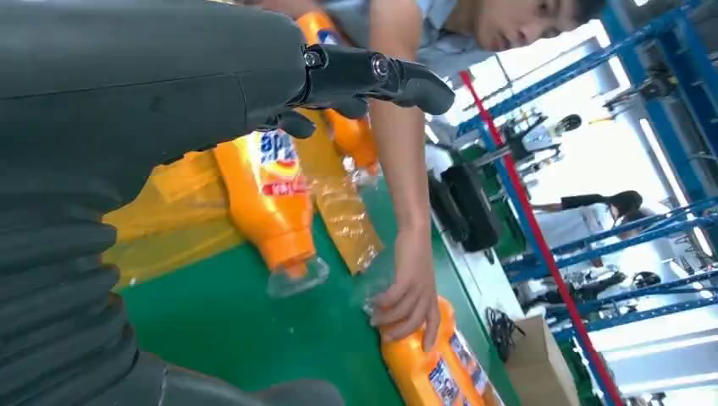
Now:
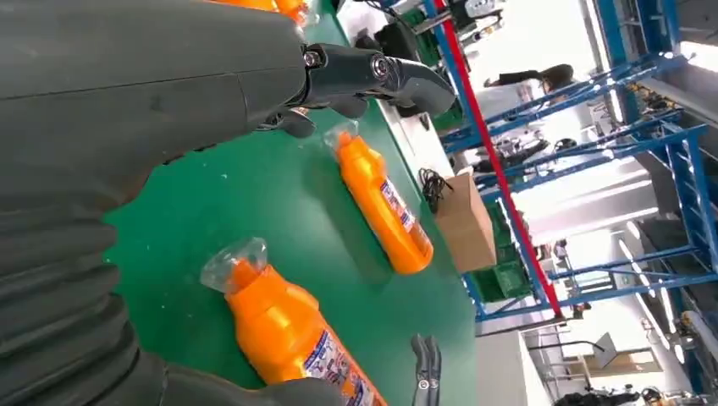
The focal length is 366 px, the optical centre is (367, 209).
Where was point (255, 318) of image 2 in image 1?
out of view
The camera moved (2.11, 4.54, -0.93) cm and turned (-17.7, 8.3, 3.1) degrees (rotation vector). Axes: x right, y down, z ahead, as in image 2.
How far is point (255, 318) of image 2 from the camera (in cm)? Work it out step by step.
In image 1: out of view, so can't triangulate
Depth ≈ 30.7 cm
